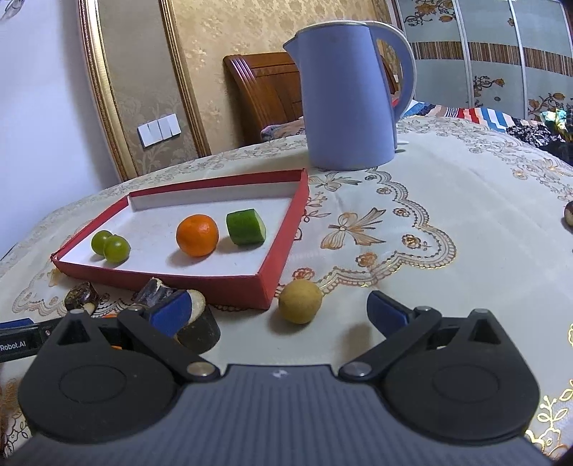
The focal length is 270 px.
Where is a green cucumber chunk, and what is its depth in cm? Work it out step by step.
Pixel: (246, 227)
Edge pixels: (243, 210), (249, 246)
Size in the image = √((249 − 243)² + (246 − 210)²) = 36 px
Real size ≈ 3.4 cm
Depth = focal length × real size ÷ size in the image = 270 × 3.4 ÷ 36 = 25.5 cm
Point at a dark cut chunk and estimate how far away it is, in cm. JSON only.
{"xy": [199, 323], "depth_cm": 15.2}
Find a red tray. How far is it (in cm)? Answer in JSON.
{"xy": [283, 251], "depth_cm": 22.1}
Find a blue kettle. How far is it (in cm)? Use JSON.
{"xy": [349, 97], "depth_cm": 34.2}
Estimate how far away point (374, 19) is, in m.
1.943
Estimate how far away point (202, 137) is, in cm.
109.4
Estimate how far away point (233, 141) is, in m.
1.252
